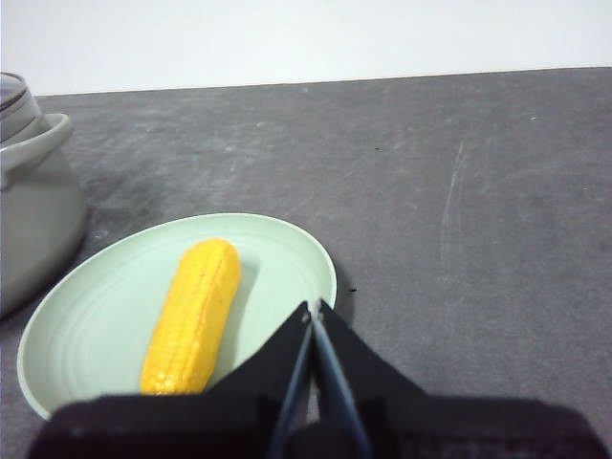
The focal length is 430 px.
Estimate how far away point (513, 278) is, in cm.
30.6
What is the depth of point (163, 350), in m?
0.23
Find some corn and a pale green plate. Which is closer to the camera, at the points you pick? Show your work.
Corn: pixel (182, 354), depth ≈ 23.2 cm
Pale green plate: pixel (86, 337), depth ≈ 29.2 cm
Depths: 23.2 < 29.2
Closer: corn
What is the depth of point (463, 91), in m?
0.65
